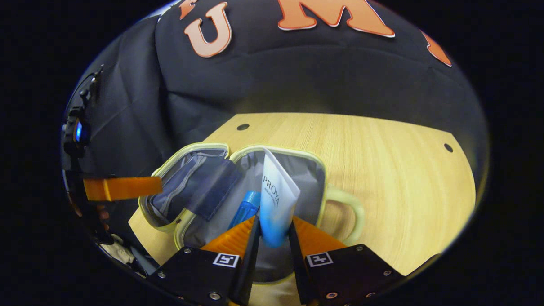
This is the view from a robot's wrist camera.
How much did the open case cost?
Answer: Can't tell from the photo.
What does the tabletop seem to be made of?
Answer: Wood, or a wood-look laminate.
The spot at <179, 195> or the tube at <276, 195>: which one is nearer the camera?
Answer: tube at <276, 195>
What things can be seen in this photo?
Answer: An open pale-yellow case holding a white-and-blue tube and a blue item, on a table, with a gripper, dark cloth and orange letters.
